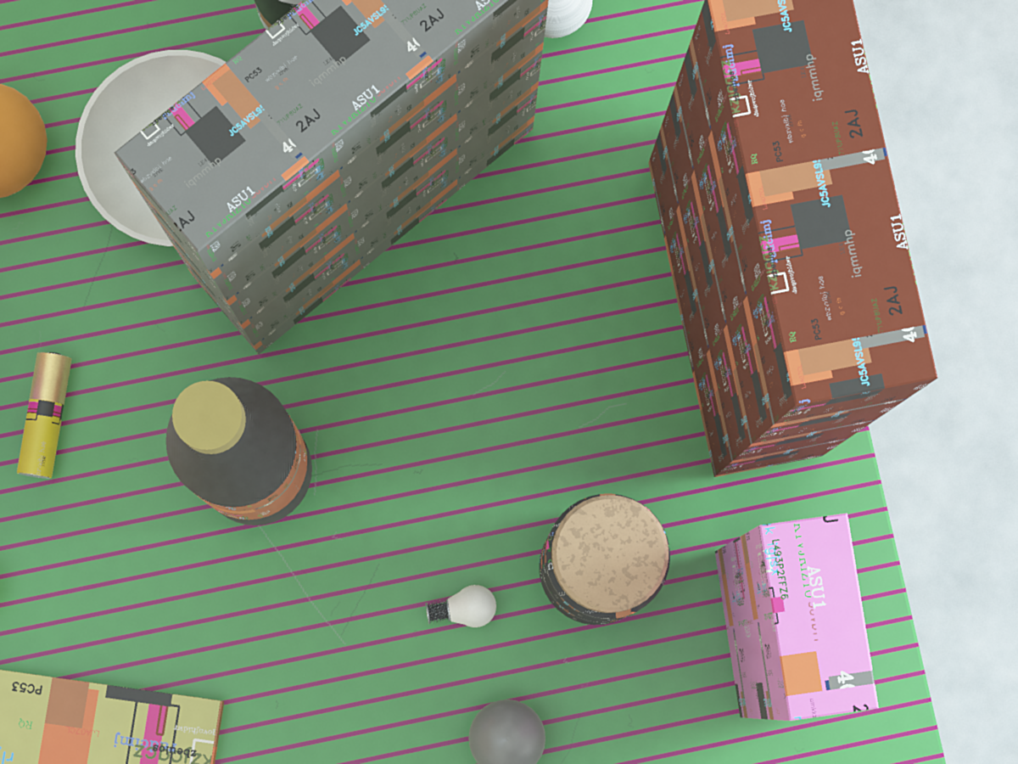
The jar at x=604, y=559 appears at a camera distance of one hundred seven centimetres.
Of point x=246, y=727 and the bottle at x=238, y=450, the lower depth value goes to the bottle at x=238, y=450.
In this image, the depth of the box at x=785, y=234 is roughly ninety-two centimetres.
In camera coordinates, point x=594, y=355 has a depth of one hundred twenty-one centimetres.
